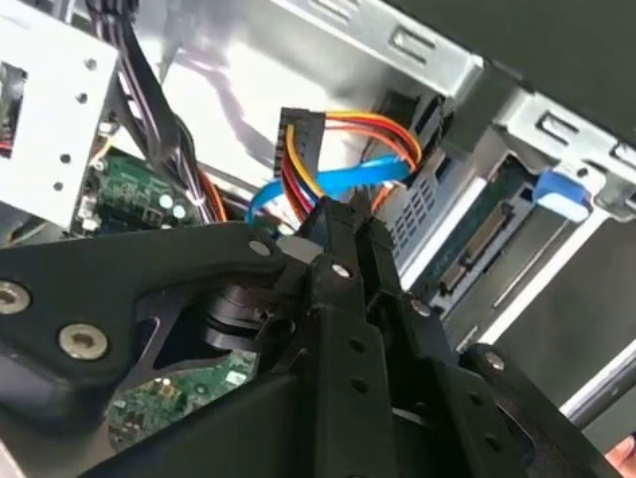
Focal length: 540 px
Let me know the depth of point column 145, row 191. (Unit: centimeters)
About 32.4cm from the camera.
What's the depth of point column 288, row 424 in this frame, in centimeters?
It's roughly 7.6cm from the lens.
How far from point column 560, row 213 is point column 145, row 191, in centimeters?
Estimated: 23.9cm.
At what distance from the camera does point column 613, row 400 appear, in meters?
That's 0.194m.
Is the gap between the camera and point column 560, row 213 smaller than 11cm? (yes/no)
no
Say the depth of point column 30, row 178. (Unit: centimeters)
Roughly 16.1cm.
